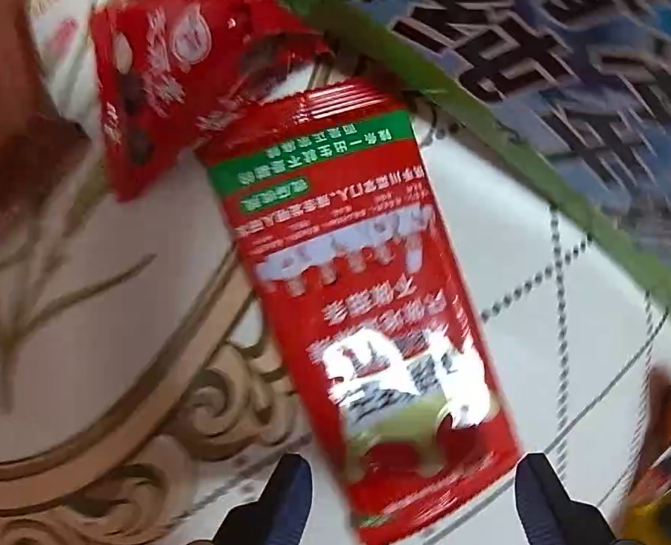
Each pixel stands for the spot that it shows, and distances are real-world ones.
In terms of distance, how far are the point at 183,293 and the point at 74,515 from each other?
0.09 meters

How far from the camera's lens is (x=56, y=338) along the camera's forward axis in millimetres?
126

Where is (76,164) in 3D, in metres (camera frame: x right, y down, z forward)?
(-0.081, -0.036, 0.123)

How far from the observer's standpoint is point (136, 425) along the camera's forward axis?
135 millimetres

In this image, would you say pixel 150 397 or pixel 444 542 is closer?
pixel 150 397

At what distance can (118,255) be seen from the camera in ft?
0.43

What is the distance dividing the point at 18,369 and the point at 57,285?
31mm

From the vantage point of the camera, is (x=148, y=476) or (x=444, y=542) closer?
(x=148, y=476)

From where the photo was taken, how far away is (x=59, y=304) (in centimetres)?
12.6

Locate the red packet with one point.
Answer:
(363, 313)

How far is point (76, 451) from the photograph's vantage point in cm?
12.9

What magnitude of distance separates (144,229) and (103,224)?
1.4 centimetres

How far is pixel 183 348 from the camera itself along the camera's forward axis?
0.455 feet

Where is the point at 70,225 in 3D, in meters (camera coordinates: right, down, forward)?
(-0.083, -0.017, 0.125)

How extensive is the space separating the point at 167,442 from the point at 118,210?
76 millimetres

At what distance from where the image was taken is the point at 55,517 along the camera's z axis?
0.12m

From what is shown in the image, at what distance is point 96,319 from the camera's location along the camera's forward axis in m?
0.13
